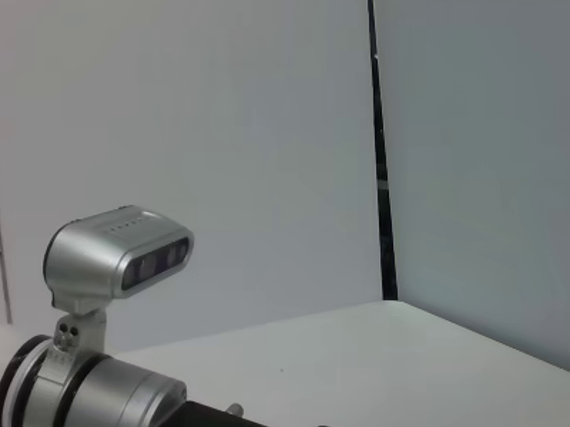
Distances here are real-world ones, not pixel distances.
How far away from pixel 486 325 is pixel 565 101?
10.23 inches

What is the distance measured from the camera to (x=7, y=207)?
830 millimetres

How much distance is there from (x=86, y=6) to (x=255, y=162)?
0.749 ft

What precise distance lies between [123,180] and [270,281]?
0.20 metres

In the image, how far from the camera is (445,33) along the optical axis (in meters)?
0.83

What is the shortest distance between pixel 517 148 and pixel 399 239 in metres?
0.27

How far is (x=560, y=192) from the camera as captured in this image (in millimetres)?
711

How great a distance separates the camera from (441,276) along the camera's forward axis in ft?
3.01

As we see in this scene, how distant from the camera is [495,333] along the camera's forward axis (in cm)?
83.8

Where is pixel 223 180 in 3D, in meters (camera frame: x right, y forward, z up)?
(-0.064, 0.903, 0.035)

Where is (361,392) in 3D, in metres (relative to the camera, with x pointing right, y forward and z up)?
(0.064, 0.720, -0.149)

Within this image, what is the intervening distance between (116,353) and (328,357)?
0.22 m

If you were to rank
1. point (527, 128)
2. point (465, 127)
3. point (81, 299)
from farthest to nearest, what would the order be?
point (465, 127) → point (527, 128) → point (81, 299)

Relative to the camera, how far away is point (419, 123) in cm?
90.6

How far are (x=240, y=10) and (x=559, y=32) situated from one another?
1.107 feet

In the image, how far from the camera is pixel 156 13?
84.8cm

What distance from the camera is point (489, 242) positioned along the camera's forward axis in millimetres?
821

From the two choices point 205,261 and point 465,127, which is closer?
point 465,127

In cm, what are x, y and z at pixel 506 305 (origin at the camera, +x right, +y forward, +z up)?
(21.1, 81.2, -8.8)

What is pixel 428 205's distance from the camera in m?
0.92

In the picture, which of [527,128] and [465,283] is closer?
[527,128]

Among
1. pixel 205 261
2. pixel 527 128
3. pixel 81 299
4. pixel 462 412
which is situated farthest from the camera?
pixel 205 261

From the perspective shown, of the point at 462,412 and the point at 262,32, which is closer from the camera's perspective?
the point at 462,412
